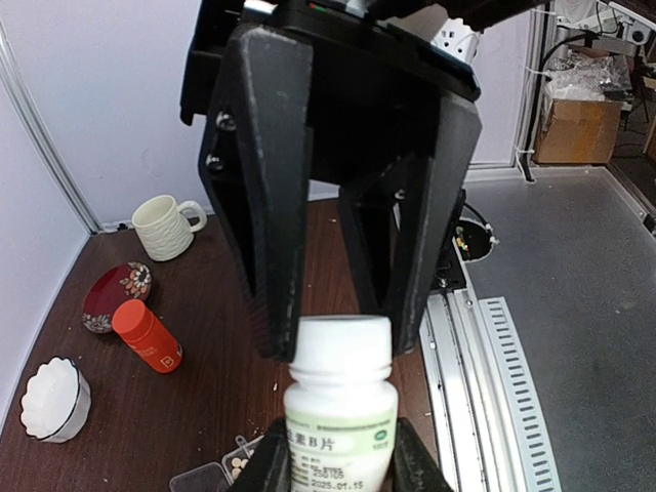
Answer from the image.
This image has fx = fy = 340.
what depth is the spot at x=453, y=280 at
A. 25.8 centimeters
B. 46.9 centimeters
B.

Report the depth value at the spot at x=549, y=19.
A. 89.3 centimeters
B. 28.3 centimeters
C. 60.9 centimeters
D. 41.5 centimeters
D.

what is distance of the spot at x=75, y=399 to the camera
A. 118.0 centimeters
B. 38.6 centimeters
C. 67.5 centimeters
B.

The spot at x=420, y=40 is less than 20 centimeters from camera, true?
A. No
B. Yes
B.

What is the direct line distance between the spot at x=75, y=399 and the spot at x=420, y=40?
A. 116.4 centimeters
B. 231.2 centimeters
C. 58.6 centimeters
C.

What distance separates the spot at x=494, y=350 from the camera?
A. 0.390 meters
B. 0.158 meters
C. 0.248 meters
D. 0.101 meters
A.

